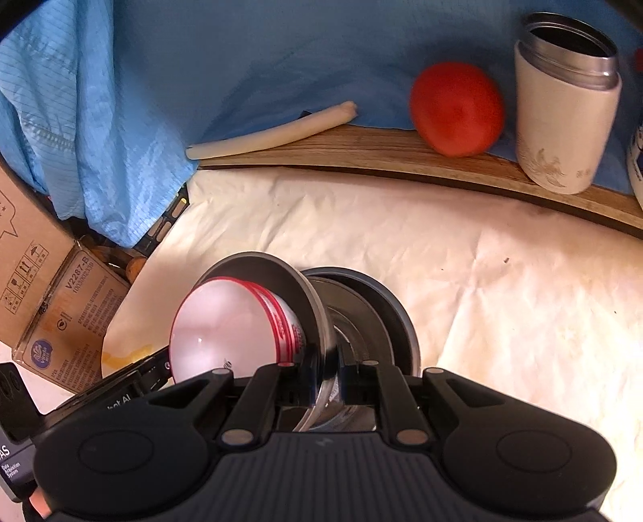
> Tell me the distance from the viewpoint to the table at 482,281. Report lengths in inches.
In camera coordinates, the table at 482,281 has a depth of 8.4 inches.
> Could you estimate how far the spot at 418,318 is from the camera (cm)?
The camera is separated from the spot at 418,318 by 22.4 centimetres.
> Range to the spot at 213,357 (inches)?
The distance between the lens and the spot at 213,357 is 6.0 inches.
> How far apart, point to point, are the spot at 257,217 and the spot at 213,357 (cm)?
The segment joining the spot at 257,217 and the spot at 213,357 has a length of 23.3 centimetres.
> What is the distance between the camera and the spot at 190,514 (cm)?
From where the picture was taken, the spot at 190,514 is about 3.2 centimetres away.
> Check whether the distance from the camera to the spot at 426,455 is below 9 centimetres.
yes
